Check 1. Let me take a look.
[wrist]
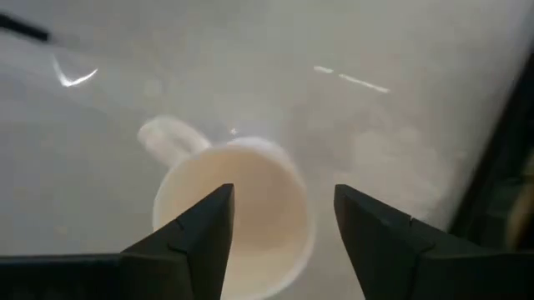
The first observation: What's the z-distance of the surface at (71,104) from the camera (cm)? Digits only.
23.5

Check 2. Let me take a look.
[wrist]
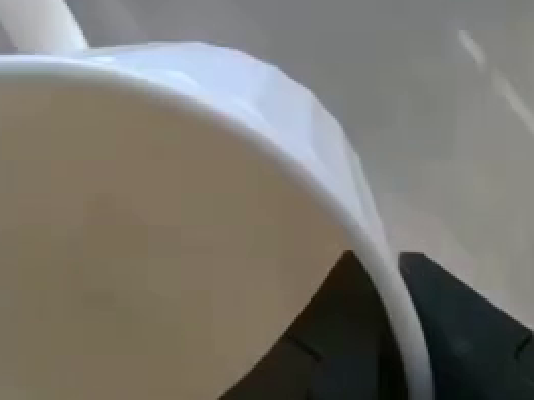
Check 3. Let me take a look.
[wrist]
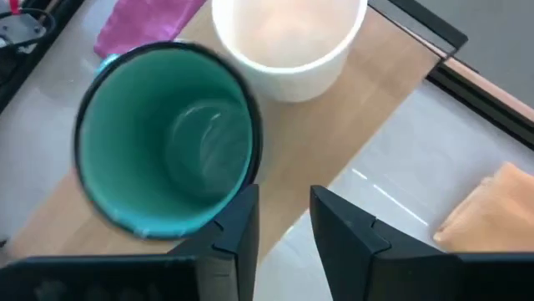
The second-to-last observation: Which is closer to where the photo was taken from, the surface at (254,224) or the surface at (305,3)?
surface at (254,224)

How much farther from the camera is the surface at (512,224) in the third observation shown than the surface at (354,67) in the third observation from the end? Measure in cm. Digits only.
8.7

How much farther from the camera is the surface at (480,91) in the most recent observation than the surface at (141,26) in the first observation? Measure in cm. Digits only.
12.4

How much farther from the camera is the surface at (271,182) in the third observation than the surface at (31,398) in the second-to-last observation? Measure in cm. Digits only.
10.9

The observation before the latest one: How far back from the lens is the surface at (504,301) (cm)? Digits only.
30.7

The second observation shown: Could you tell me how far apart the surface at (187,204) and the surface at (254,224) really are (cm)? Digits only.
1.2

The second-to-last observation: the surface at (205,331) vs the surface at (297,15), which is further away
surface at (297,15)

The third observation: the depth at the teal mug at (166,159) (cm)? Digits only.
22.4

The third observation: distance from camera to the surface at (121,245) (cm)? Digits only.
25.1

